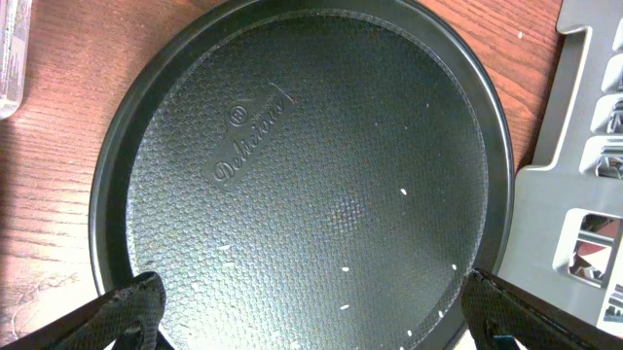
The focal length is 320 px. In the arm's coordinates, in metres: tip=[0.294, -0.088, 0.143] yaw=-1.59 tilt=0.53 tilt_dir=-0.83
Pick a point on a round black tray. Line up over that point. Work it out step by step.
Round black tray: at (291, 194)
Going straight down, the gripper lands at: (232, 202)
Error right in the picture: about 0.045 m
Error up in the picture: about 0.003 m
Picture right, in the arm's axes = (cos(yaw), sin(yaw)) = (cos(-1.59), sin(-1.59)) = (-0.019, -1.000)
Picture up, in the arm's axes = (-sin(yaw), cos(yaw)) = (1.000, -0.019)
Move = error right * picture right + error up * picture up = 0.045 * (-0.019, -1.000) + 0.003 * (1.000, -0.019) = (0.002, -0.045) m
Goal = tip + move = (0.294, -0.088) + (0.002, -0.045) = (0.296, -0.133) m
Distance to move = sqrt(0.002^2 + (-0.045)^2) = 0.045 m
Lined up to begin with (within 0.02 m)? 0.045 >= 0.02, so no
